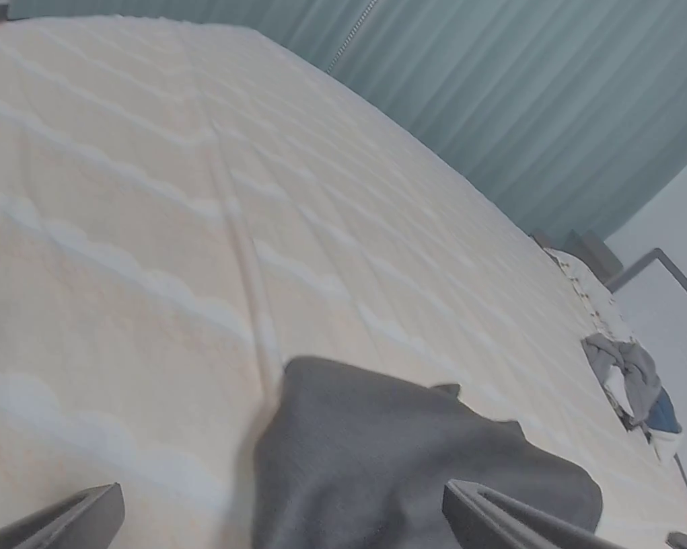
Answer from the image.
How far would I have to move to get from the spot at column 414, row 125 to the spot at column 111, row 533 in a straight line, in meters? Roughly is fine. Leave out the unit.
1.67
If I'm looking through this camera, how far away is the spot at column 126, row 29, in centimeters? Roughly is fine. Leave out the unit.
39
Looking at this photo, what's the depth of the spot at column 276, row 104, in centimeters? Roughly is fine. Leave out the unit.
47
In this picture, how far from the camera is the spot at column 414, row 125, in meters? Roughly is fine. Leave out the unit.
1.52
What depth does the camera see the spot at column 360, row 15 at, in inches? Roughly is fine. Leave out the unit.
49
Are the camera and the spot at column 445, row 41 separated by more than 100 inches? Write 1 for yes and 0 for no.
0
